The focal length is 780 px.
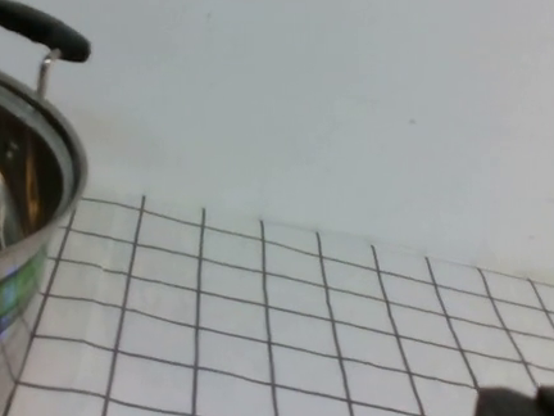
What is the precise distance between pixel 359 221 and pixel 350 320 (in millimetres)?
125

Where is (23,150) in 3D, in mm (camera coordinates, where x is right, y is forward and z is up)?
(-136, 413, 31)

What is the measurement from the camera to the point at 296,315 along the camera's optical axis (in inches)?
22.09

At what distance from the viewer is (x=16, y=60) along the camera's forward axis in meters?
0.531

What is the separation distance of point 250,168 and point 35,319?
235 mm

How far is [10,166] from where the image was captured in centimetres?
42.1

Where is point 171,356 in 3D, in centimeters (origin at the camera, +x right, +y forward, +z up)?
(-6.5, 47.6, -9.2)

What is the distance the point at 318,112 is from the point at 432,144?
0.101 metres

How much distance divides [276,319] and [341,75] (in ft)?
0.637

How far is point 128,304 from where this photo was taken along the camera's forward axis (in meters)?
0.506

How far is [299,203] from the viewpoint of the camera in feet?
2.169

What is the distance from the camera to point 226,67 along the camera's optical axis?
23.10 inches

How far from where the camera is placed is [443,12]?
588 millimetres

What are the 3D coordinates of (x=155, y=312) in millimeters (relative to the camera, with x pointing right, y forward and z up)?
(-80, 508, -69)

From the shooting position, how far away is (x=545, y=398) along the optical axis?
0.112 meters

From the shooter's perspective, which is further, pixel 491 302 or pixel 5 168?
pixel 491 302

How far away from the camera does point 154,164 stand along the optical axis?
623 millimetres

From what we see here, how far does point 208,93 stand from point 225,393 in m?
0.239

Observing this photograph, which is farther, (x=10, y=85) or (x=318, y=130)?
(x=318, y=130)

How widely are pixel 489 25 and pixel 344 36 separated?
0.352 feet
